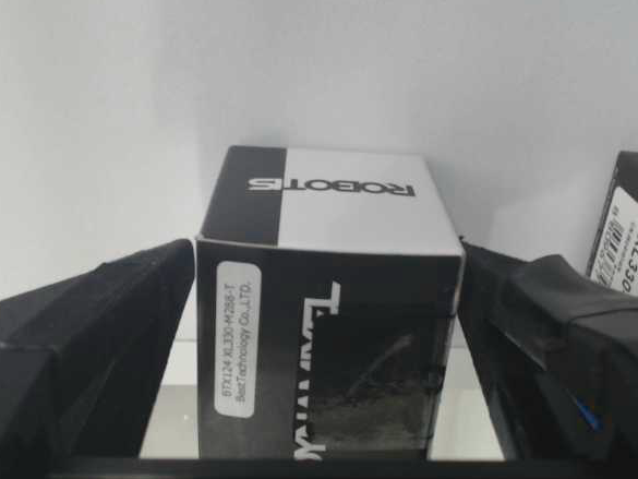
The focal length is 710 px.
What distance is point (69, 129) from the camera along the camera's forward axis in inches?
6.56

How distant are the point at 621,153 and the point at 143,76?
0.113 metres

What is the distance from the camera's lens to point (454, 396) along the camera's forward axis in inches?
8.07

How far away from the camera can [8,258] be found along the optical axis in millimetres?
182

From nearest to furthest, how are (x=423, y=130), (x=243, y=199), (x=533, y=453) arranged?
1. (x=533, y=453)
2. (x=243, y=199)
3. (x=423, y=130)

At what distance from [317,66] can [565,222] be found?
7.4cm

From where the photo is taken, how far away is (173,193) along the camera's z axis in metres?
0.174

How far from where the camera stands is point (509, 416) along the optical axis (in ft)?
0.430

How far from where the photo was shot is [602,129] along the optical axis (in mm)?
167

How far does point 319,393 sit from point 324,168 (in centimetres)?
4.9

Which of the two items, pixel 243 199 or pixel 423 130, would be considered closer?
pixel 243 199

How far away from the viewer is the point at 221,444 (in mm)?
157

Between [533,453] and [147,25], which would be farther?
[147,25]

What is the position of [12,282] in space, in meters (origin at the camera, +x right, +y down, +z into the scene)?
(-0.081, 0.011, 0.186)

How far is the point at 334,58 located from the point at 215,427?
0.086 metres

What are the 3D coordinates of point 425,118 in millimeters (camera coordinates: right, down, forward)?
(25, -28, 165)

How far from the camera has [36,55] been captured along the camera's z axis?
15.9 cm

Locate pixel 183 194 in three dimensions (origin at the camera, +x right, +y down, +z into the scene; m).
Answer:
(-0.033, -0.011, 0.174)

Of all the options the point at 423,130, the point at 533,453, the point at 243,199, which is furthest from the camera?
the point at 423,130

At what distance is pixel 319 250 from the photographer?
123 mm

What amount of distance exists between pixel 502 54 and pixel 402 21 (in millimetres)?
24

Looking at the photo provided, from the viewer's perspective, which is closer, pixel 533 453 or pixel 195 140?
pixel 533 453

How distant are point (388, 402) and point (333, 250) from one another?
0.035 m
